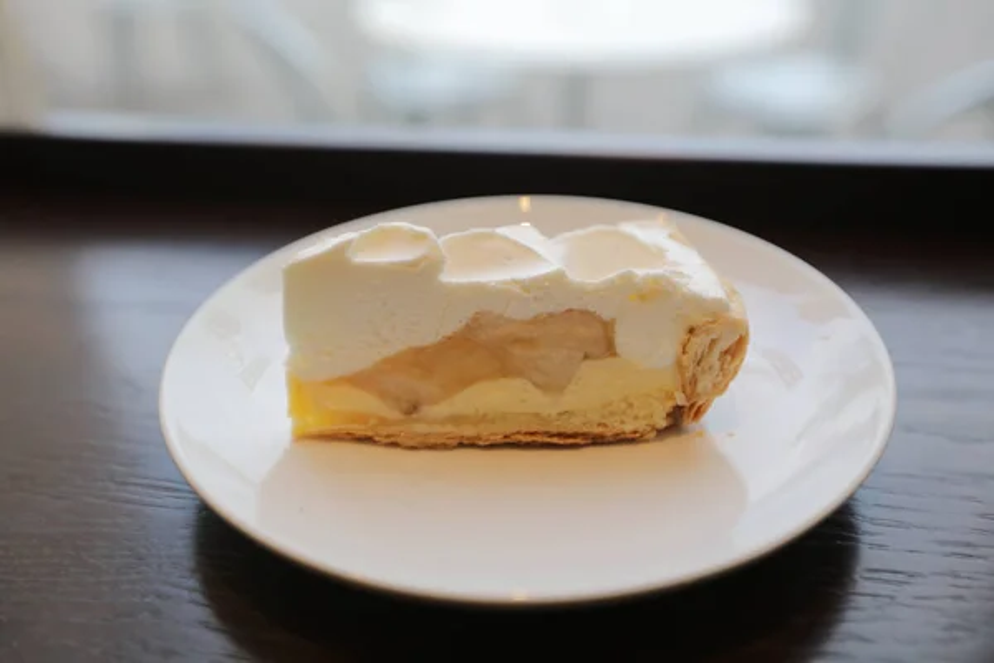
Which has more distance from the camera: the yellow custard layer seen at <492, 400> or the plate rim seen at <565, 597>?
Answer:
Between the plate rim seen at <565, 597> and the yellow custard layer seen at <492, 400>, the more distant from the lens is the yellow custard layer.
How much distance lies between the plate rim seen at <565, 597> and the white ceramic plate seen at <539, 491>, point to point?
Answer:
The direct distance between the plate rim seen at <565, 597> and the white ceramic plate seen at <539, 491> works out to 52 millimetres.
Quick one: the white ceramic plate seen at <539, 491> or the white cream topping seen at <496, 277>, which is bigger?
Answer:
In reality, between the white ceramic plate seen at <539, 491> and the white cream topping seen at <496, 277>, the bigger object is the white ceramic plate.
Do you think the plate rim seen at <565, 597> or the slice of cake seen at <506, 333> is bigger in real life?
Answer:
In actual size, the bigger of the slice of cake seen at <506, 333> and the plate rim seen at <565, 597> is the plate rim.
What's the camera's distance to the white ceramic plate seen at <539, 491>?
Answer:
From the lens, the white ceramic plate seen at <539, 491> is about 401 millimetres away.
